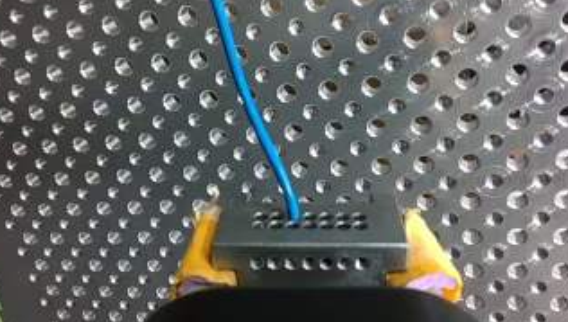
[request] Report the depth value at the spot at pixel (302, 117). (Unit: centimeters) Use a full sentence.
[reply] In this image, the depth of the spot at pixel (302, 117) is roughly 25.6 centimeters.
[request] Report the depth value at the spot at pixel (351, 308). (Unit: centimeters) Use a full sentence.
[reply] In this image, the depth of the spot at pixel (351, 308) is roughly 8.1 centimeters.
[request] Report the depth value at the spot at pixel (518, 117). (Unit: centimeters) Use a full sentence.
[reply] In this image, the depth of the spot at pixel (518, 117) is roughly 23.5 centimeters.
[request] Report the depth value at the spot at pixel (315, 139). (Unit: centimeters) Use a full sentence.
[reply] In this image, the depth of the spot at pixel (315, 139) is roughly 25.9 centimeters.
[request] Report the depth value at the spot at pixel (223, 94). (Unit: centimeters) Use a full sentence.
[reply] In this image, the depth of the spot at pixel (223, 94) is roughly 26.1 centimeters.
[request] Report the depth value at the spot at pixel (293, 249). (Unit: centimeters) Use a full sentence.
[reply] In this image, the depth of the spot at pixel (293, 249) is roughly 11.4 centimeters.
